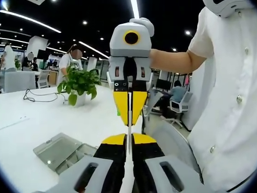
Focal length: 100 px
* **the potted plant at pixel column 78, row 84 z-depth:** 61.6 cm
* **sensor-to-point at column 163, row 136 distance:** 31.6 cm
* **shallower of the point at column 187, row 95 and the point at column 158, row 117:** The point at column 187, row 95
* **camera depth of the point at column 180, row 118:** 257.9 cm
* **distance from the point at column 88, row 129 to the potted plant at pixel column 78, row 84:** 34.4 cm
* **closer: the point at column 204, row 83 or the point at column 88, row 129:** The point at column 88, row 129
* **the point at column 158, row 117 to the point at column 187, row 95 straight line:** 108.4 cm
